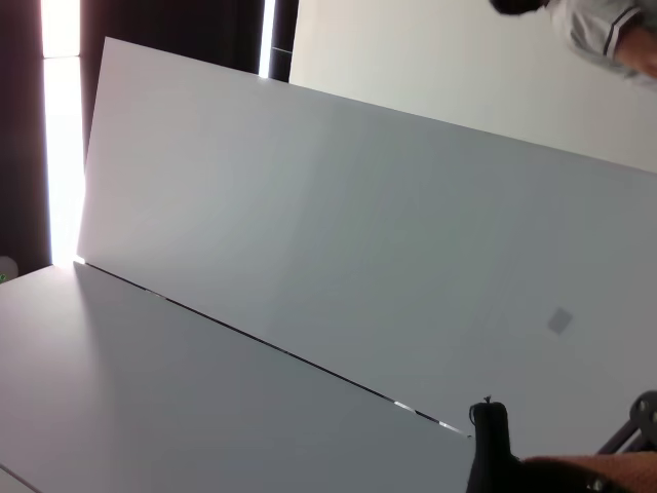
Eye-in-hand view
Q: Let me know the depth of the spot at <50, 199>.
A: Approx. 2.11 metres
Q: Say the depth of the spot at <282, 15>.
A: Approx. 2.49 metres
Q: How far from the camera would you say the spot at <223, 478> is?
A: Approx. 0.68 metres
Q: What is the depth value of the spot at <336, 239>?
A: Approx. 0.85 metres
Q: How far does the camera sit from the spot at <616, 114>?
A: Approx. 1.53 metres
Q: Looking at this photo, what's the depth of the spot at <466, 21>?
A: Approx. 1.63 metres
Q: Quick sanity check: the spot at <76, 53> more than 0.9 metres out from the camera? Write 1 for yes and 0 for no.
A: 1
Q: What is the Euclidean distance between the spot at <466, 21> and the spot at <616, 114>?
A: Approx. 0.44 metres
